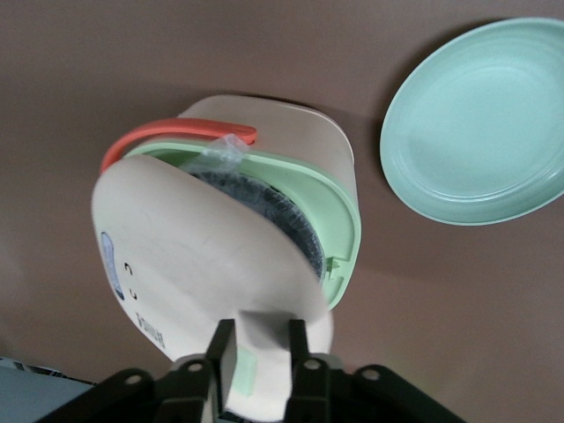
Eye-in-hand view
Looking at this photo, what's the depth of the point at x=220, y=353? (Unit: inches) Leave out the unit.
4.7
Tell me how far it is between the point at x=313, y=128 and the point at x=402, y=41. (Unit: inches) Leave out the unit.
4.6
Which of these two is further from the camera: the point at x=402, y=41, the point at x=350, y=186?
point at x=402, y=41
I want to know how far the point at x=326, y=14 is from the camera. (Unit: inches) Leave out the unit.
11.8
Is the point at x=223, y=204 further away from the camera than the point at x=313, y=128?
no
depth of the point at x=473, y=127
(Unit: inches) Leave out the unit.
13.0
